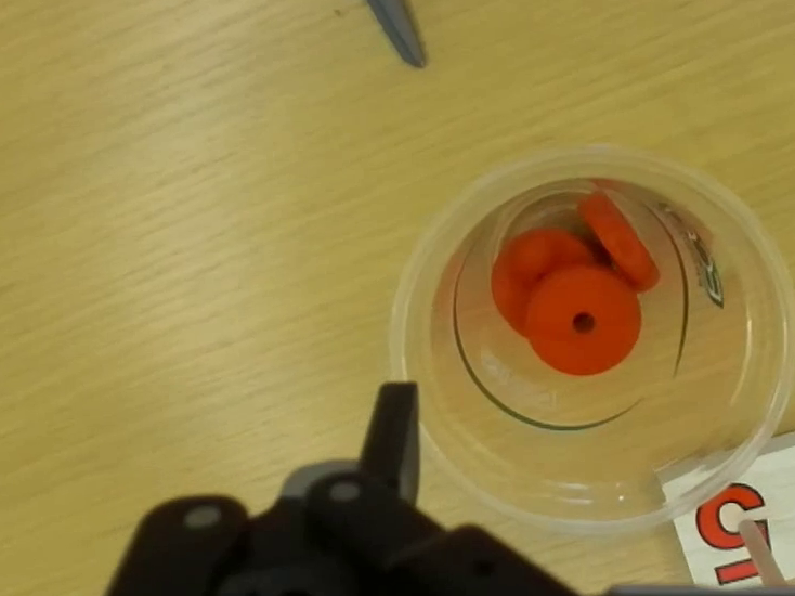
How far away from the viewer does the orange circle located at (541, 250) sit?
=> 0.26 m
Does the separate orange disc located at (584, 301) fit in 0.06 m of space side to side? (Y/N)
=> Y
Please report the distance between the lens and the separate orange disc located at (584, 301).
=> 0.26 m
